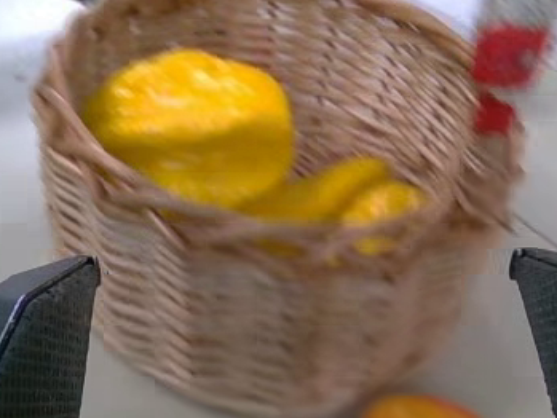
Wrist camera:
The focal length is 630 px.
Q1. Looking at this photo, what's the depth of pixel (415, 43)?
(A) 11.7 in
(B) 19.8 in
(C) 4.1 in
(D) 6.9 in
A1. A

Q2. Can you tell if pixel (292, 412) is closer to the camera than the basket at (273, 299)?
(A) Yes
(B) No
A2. B

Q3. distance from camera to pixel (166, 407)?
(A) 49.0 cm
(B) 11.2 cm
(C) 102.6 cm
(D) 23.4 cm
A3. D

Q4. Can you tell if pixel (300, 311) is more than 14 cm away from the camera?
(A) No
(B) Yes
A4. B

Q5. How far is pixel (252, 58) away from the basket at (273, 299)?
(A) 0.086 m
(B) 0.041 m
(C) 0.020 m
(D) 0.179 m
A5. D

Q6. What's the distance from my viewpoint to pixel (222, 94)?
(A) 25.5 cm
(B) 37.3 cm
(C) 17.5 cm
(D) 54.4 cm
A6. A

